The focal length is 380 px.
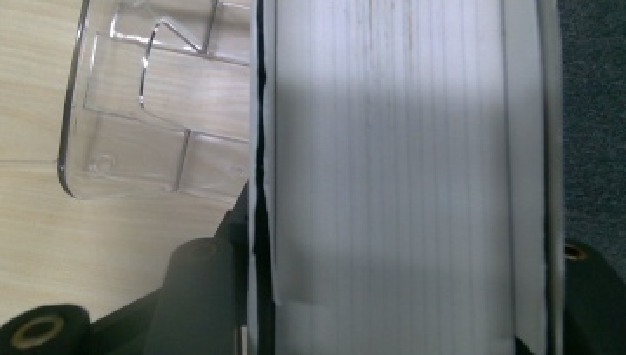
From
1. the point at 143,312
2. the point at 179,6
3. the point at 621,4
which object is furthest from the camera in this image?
the point at 621,4

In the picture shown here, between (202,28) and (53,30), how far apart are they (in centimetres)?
11.5

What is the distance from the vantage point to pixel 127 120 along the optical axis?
0.282 metres

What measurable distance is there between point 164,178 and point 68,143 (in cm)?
13.3

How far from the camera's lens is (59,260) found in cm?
29.0

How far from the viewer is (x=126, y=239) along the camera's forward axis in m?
0.286

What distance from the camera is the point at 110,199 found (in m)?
0.286

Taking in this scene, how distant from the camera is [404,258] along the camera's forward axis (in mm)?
66

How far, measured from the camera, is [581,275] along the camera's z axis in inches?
2.57

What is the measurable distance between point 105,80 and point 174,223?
0.118 metres

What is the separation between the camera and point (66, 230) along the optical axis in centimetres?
28.9

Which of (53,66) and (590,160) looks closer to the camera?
(53,66)

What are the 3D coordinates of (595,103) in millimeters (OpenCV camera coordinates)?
(689, -180, 885)

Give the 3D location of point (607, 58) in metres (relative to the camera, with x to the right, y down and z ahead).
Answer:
(0.718, -0.290, 0.879)

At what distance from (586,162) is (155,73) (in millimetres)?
995

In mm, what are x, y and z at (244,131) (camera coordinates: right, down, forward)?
(-50, -34, 276)

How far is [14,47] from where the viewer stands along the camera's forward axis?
0.287 m

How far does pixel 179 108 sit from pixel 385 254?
248mm

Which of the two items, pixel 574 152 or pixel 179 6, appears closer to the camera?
pixel 179 6

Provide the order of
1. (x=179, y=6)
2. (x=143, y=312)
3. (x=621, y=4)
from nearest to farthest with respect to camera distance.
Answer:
(x=143, y=312) → (x=179, y=6) → (x=621, y=4)

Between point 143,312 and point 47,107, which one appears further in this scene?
point 47,107

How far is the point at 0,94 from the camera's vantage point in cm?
28.9

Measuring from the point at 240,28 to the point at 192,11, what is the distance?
0.125 feet
